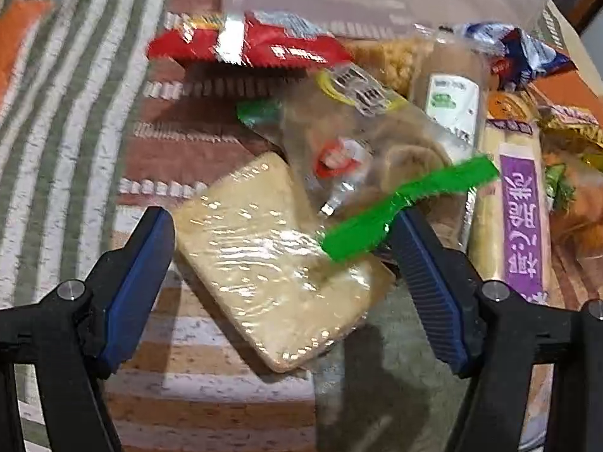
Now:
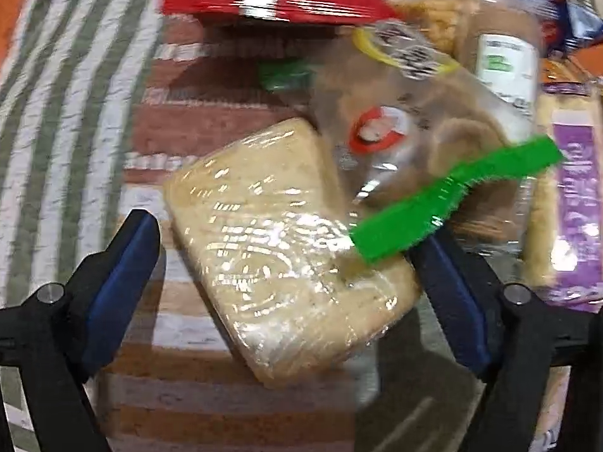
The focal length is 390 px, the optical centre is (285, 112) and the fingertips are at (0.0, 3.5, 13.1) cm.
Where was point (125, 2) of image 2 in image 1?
[116, 43]
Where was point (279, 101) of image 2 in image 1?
[254, 134]
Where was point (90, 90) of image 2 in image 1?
[86, 123]
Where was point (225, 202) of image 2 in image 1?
[222, 228]
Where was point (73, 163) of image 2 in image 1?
[72, 187]
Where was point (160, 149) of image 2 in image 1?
[150, 176]
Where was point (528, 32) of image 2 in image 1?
[475, 71]
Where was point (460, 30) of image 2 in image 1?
[414, 70]
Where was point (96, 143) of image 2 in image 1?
[93, 170]
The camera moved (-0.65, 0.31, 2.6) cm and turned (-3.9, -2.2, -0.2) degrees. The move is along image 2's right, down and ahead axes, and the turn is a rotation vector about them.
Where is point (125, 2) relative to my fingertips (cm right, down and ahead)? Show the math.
Same point in image 1: (116, 43)
Lens distortion: too large to triangulate
Depth by eye ≈ 22.1 cm
Right of the camera ≈ -10.0 cm
Down from the camera ≈ -6.8 cm
Offset = (right, down, depth) - fingertips = (-10.0, -6.8, 22.1) - (0.0, 3.5, 13.1) = (-10.0, -10.3, 9.0) cm
Between the fingers? no
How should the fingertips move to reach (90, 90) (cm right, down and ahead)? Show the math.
Same point in image 1: (86, 123)
Lens distortion: too large to triangulate
Depth by eye ≈ 17.4 cm
Right of the camera ≈ -9.6 cm
Down from the camera ≈ -1.1 cm
Offset = (right, down, depth) - fingertips = (-9.6, -1.1, 17.4) - (0.0, 3.5, 13.1) = (-9.6, -4.6, 4.3) cm
Between the fingers? no
